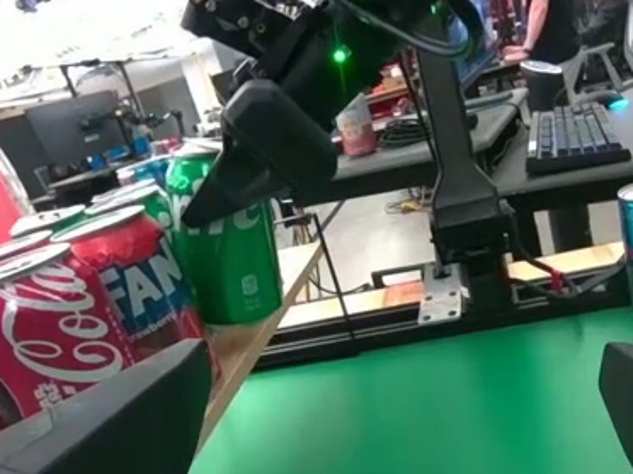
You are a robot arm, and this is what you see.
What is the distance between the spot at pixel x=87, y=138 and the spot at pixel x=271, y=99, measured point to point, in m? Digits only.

3.960

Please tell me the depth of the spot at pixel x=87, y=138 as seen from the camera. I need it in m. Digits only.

3.880

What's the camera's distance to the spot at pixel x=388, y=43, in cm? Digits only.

32.6

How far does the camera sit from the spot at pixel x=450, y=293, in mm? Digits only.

673

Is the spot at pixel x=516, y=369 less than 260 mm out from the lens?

no

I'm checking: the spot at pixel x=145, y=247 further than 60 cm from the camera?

no

